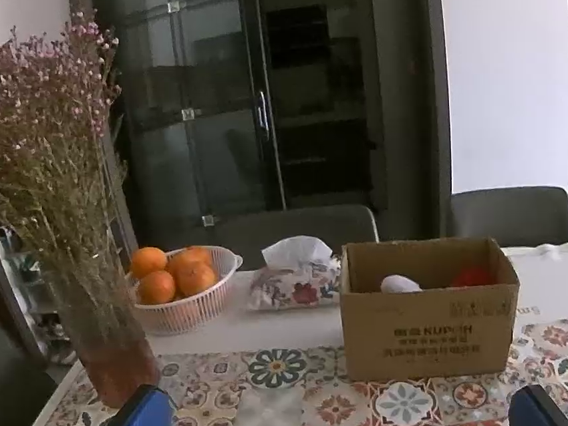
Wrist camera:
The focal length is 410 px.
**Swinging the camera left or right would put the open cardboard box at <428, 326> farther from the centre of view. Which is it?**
Left.

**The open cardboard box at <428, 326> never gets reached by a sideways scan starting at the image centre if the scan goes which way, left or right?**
Left.

